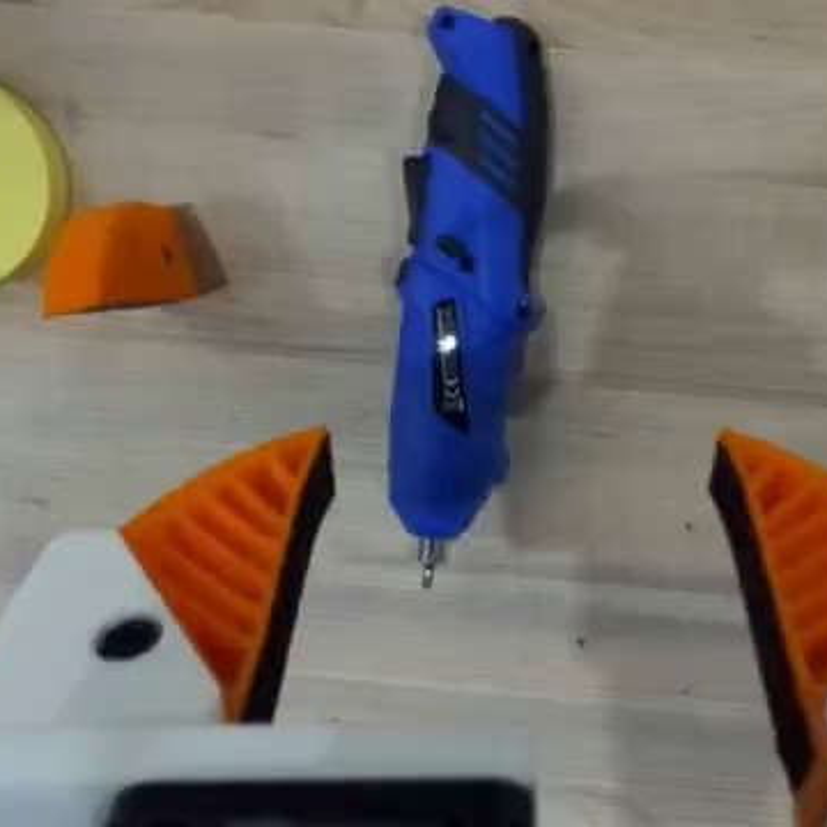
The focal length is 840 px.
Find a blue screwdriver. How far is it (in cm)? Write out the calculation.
Pixel: (478, 168)
Endpoints: (401, 295), (539, 303)
Size in pixels = √((539 - 401)² + (303 - 295)²) = 138 px
True size ≈ 5.4 cm
Depth = focal length × true size / size in pixels = 840 × 5.4 / 138 = 32.9 cm
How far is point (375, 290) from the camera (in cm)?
35.9
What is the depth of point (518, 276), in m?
0.325
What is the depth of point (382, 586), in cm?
38.0
